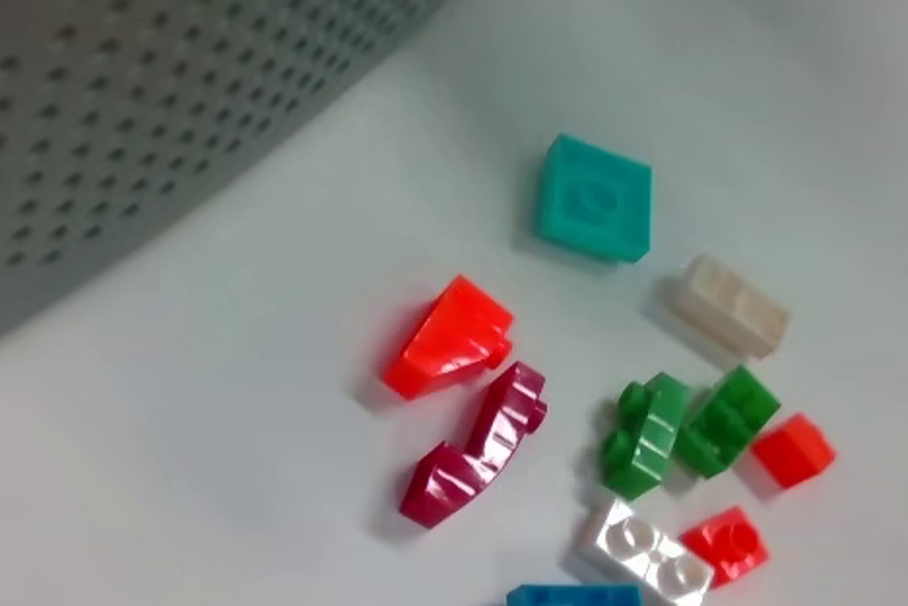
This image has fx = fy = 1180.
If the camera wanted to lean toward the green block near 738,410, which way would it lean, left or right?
right
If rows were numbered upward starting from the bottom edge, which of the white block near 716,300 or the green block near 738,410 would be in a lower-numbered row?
the green block
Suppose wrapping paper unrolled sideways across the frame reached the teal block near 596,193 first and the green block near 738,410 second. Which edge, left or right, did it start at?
left
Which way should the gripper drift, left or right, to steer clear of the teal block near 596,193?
left
